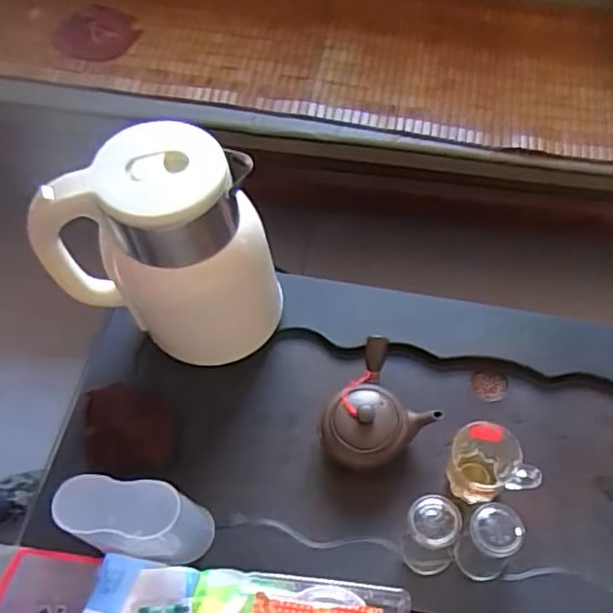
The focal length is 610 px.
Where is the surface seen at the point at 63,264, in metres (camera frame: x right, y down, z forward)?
(-0.220, -0.035, 0.624)

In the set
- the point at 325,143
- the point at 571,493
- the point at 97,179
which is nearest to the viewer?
the point at 97,179

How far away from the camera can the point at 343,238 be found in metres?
1.362

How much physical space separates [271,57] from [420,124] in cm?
30.3

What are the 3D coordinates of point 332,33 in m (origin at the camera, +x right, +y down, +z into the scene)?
(0.058, -0.490, 1.187)

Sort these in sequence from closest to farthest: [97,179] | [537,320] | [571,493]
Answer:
[97,179] → [571,493] → [537,320]

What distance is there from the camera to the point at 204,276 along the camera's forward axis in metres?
0.609

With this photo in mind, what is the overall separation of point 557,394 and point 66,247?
1.751ft

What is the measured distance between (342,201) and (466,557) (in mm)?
812

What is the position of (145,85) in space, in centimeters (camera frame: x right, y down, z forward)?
(-25.3, -35.6, 111.6)

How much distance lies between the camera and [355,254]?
4.590 ft

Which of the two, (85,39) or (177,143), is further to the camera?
(85,39)

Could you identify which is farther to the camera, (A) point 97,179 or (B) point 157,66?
(B) point 157,66

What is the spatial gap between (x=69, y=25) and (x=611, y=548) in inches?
46.47

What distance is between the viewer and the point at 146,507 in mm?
539

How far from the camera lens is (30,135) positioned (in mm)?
1168

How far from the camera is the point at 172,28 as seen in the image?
1192 mm

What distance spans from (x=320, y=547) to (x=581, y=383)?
13.73 inches

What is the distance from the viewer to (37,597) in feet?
2.006

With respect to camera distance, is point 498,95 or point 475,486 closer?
point 475,486

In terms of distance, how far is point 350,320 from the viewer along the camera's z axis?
0.729 m

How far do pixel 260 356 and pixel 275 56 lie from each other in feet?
2.241

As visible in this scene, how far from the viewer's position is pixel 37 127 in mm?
1162
